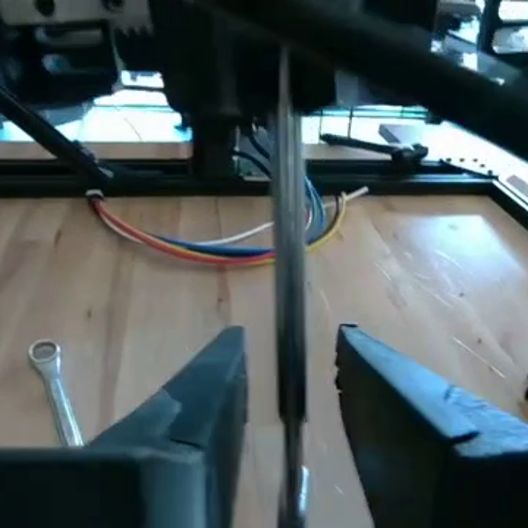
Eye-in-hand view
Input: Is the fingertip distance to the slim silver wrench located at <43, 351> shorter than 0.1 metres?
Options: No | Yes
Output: No
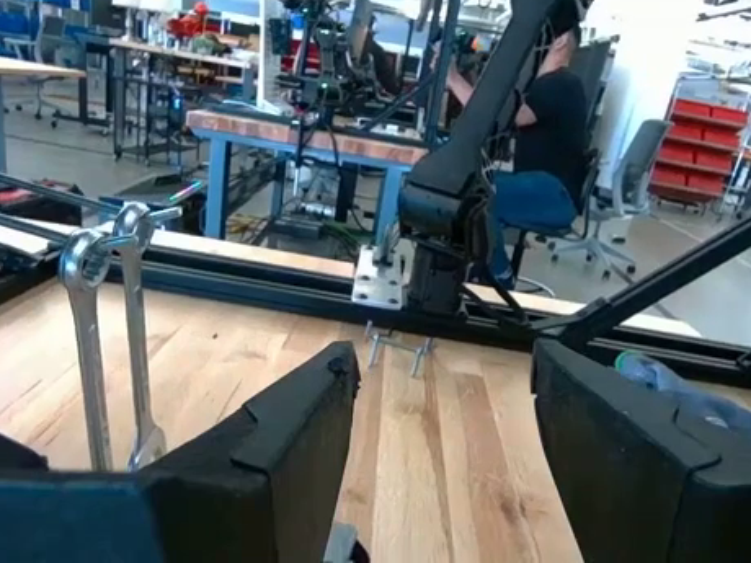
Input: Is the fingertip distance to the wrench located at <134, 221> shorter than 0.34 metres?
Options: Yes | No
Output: Yes
